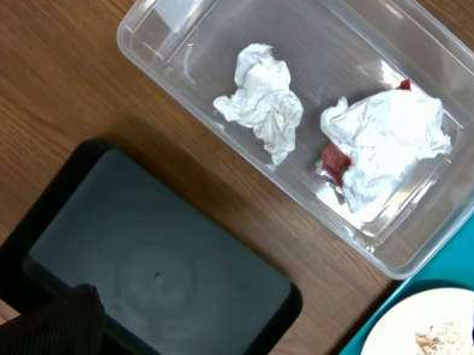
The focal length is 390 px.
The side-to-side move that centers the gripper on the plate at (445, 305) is 16.6 cm to the right.
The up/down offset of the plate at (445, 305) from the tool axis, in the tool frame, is 24.3 cm down.
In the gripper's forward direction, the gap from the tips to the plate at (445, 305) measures 24.0 cm.
